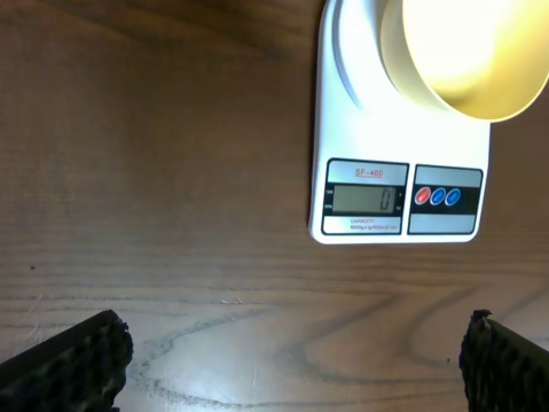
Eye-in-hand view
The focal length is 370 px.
Input: What horizontal-and-vertical displacement aligns the gripper with the cup? No need to be exact.
Output: right: 12 cm / up: 6 cm
Input: How far ahead of the fingertips is the cup, measured along the gripper's pointing direction? No need to be exact.
Output: 22 cm
Input: What's the spacing between the jaw tips and the scale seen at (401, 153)? No need to be exact.
Output: 21 cm
